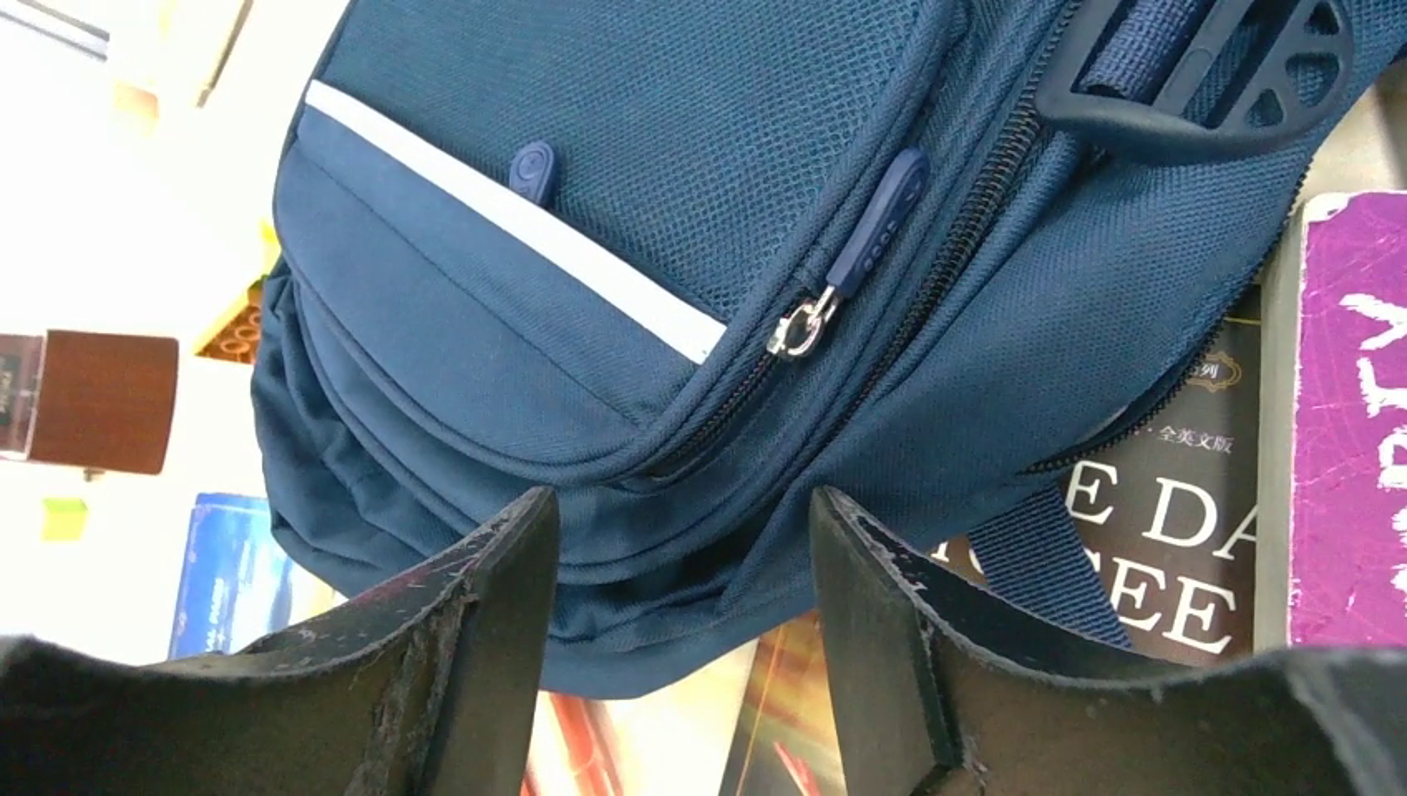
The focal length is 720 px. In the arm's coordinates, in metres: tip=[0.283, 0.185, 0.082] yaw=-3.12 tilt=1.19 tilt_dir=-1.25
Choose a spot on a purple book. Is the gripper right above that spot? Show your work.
Purple book: at (1331, 571)
Where the gripper would land: (697, 503)
Error right in the picture ≈ 0.105 m
Error up in the picture ≈ -0.013 m
Picture right, in the arm's axes = (cos(yaw), sin(yaw)) = (cos(-3.12), sin(-3.12)) = (-1.000, -0.022)
Picture up, in the arm's axes = (-sin(yaw), cos(yaw)) = (0.022, -1.000)
Move = error right × picture right + error up × picture up = 0.105 × (-1.000, -0.022) + (-0.013) × (0.022, -1.000) = (-0.105, 0.011) m
Target = tip + move = (0.283, 0.185) + (-0.105, 0.011) = (0.178, 0.196) m
Distance to move = √((-0.105)² + 0.011²) = 0.106 m
Lined up (within 0.02 m)? 0.106 ≥ 0.02, so no
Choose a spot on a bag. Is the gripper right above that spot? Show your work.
Bag: at (730, 252)
Where the gripper would land: (697, 503)
Error right in the picture ≈ 0.017 m
Error up in the picture ≈ 0.049 m
Picture right, in the arm's axes = (cos(yaw), sin(yaw)) = (cos(-3.12), sin(-3.12)) = (-1.000, -0.022)
Picture up, in the arm's axes = (-sin(yaw), cos(yaw)) = (0.022, -1.000)
Move = error right × picture right + error up × picture up = 0.017 × (-1.000, -0.022) + 0.049 × (0.022, -1.000) = (-0.016, -0.049) m
Target = tip + move = (0.283, 0.185) + (-0.016, -0.049) = (0.267, 0.136) m
Distance to move = √((-0.016)² + (-0.049)²) = 0.052 m
Lined up (within 0.02 m)? 0.052 ≥ 0.02, so no
